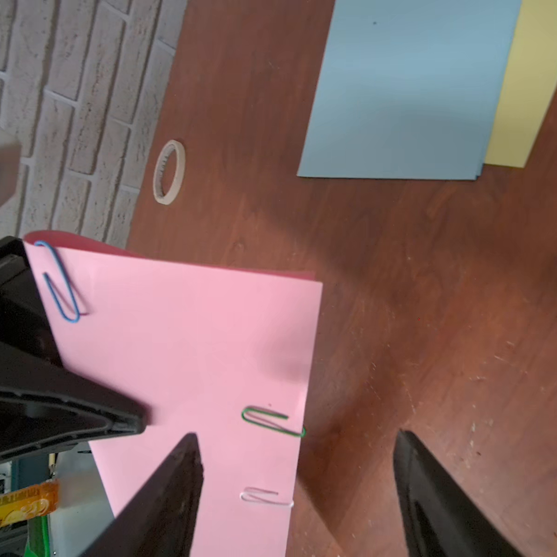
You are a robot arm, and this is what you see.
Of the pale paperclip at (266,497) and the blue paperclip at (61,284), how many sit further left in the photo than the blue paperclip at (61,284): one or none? none
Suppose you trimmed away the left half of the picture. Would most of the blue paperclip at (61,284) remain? no
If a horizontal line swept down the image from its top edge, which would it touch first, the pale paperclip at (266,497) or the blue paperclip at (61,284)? the blue paperclip
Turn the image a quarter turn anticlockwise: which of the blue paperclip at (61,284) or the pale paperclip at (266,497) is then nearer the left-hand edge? the blue paperclip
